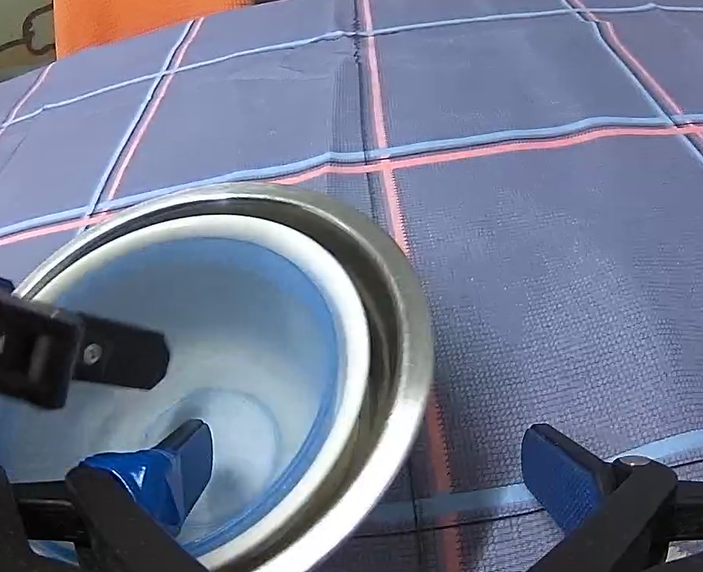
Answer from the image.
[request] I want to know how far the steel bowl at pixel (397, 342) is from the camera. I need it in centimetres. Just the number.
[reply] 12.1
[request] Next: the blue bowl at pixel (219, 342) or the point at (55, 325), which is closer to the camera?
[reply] point at (55, 325)
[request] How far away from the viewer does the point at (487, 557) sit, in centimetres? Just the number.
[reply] 13.3
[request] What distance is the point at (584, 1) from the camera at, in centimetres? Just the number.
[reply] 36.9
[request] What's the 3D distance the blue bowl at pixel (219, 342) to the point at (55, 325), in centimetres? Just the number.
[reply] 5.3
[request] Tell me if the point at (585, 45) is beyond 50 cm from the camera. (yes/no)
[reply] No.
